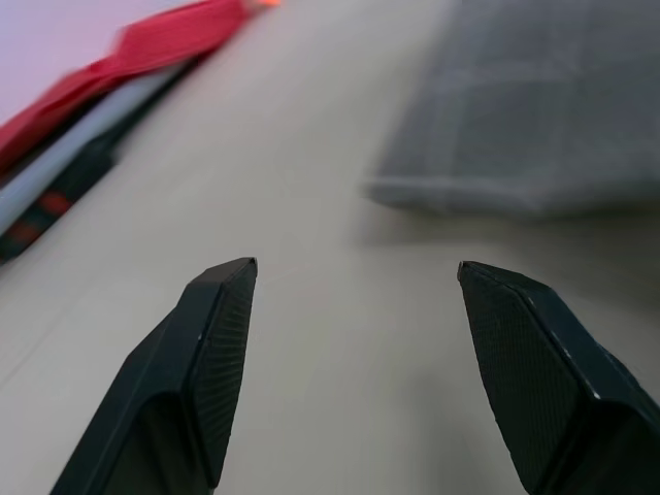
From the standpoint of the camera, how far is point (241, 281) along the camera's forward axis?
0.085 metres

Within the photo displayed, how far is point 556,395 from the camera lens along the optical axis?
0.062 m

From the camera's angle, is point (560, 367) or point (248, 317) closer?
point (560, 367)

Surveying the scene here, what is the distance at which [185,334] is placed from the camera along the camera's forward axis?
0.211 feet

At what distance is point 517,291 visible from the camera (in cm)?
7.4

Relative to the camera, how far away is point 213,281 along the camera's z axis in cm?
7.8

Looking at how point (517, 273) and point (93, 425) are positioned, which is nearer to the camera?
point (93, 425)

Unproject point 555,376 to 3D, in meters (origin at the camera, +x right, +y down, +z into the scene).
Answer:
(0.035, 0.020, 0.062)

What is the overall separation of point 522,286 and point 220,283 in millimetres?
56

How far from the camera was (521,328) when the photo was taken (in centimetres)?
7.1

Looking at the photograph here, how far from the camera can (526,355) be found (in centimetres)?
7.0

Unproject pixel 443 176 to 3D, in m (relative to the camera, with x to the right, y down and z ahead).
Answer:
(0.041, -0.026, 0.146)

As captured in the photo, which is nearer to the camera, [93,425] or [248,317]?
[93,425]

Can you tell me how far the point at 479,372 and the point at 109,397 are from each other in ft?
0.228

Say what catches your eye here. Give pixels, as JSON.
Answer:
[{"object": "pouch", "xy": [536, 102]}]

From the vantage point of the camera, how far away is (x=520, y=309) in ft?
0.235

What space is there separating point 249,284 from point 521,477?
6.5 centimetres
